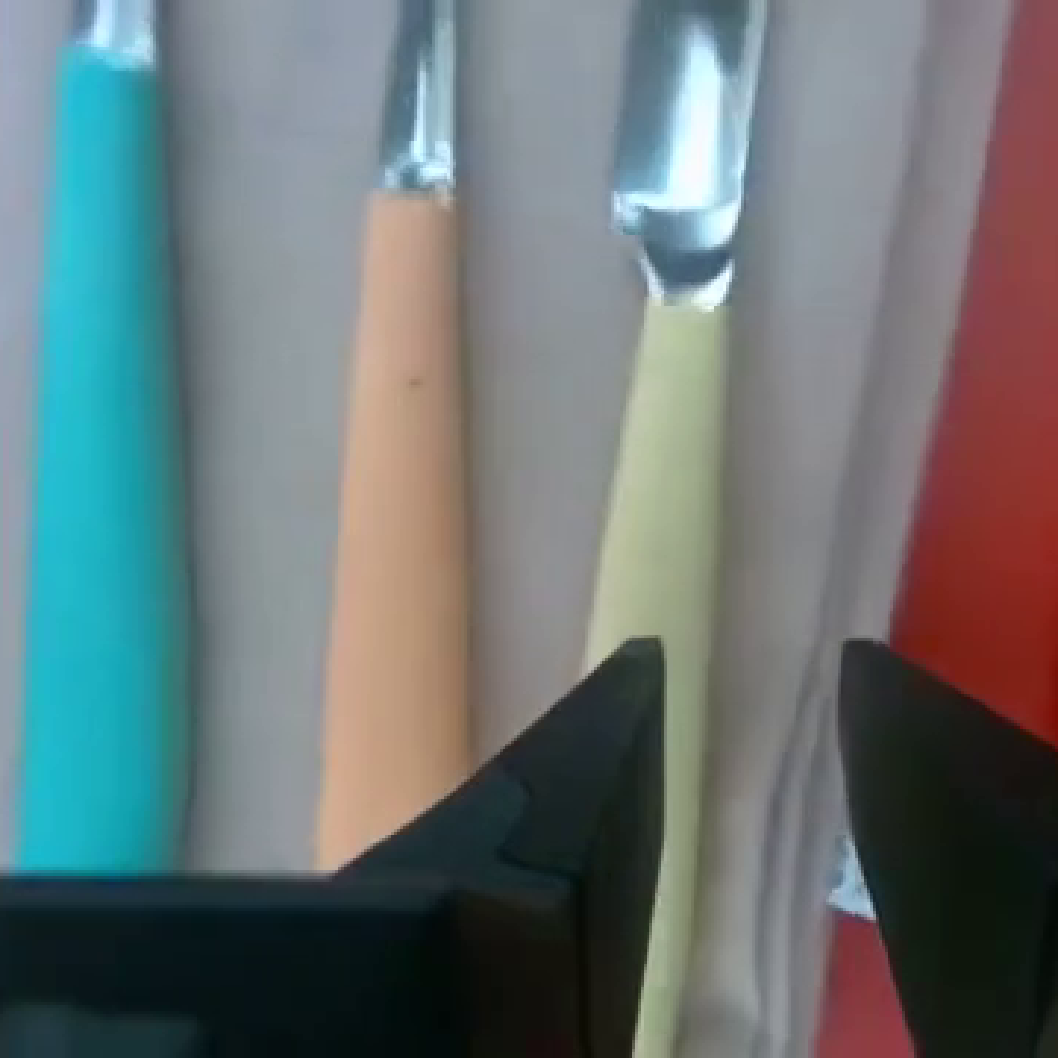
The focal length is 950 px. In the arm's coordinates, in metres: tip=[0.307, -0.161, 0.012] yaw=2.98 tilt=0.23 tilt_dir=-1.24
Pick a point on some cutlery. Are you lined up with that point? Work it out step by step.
Cutlery: at (683, 445)
Where the gripper would land: (758, 672)
Gap right in the picture: about -0.009 m
Gap up in the picture: about 0.028 m
Picture right, in the arm's axes = (cos(yaw), sin(yaw)) = (cos(2.98), sin(2.98)) = (-0.987, 0.161)
Picture up, in the arm's axes = (-sin(yaw), cos(yaw)) = (-0.161, -0.987)
Move = gap right * picture right + gap up * picture up = -0.009 * (-0.987, 0.161) + 0.028 * (-0.161, -0.987) = (0.004, -0.029) m
New position = tip + move = (0.307, -0.161) + (0.004, -0.029) = (0.311, -0.190) m
Length of the move = sqrt(0.004^2 + (-0.029)^2) = 0.029 m
Lined up (within 0.02 m)? 0.029 >= 0.02, so no
